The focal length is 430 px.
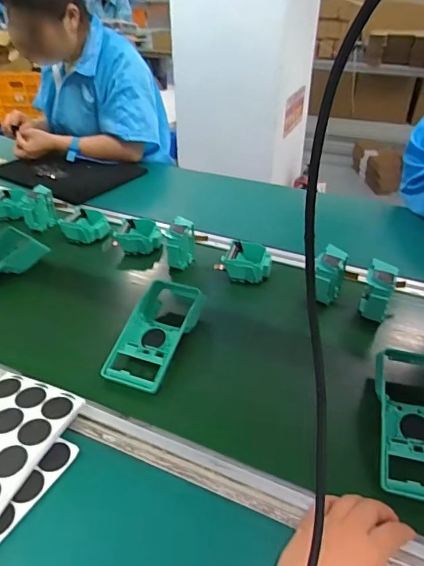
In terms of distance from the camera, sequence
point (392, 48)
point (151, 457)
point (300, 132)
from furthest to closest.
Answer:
point (392, 48) > point (300, 132) > point (151, 457)

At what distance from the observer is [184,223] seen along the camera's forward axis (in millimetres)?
781

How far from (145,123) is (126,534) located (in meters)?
1.001

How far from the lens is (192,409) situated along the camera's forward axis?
1.953 feet

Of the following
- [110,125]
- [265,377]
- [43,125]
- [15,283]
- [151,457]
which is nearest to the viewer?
[151,457]

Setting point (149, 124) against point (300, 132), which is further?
point (300, 132)

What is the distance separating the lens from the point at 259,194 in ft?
3.669

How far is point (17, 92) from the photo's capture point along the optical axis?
2.409 m

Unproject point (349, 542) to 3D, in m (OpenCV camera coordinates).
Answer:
(0.113, 0.214, 0.356)

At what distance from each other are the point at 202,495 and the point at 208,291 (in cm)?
35.6

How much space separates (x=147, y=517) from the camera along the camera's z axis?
43.7 centimetres

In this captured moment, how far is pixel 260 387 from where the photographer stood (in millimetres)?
568

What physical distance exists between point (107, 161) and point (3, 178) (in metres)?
0.290

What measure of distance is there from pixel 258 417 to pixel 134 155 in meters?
0.848

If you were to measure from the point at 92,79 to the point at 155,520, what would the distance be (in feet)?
3.518

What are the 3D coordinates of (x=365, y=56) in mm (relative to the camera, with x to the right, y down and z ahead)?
(889, -1311, 2488)

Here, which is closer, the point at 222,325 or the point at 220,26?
the point at 222,325

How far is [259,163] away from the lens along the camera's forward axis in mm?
1693

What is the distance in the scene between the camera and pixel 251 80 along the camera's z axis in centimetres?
158.8

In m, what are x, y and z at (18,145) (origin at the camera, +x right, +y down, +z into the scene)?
(-0.516, -0.366, 1.145)

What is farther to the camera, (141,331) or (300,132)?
(300,132)

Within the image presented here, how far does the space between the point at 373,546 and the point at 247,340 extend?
0.999 feet

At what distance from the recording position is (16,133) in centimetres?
116.2
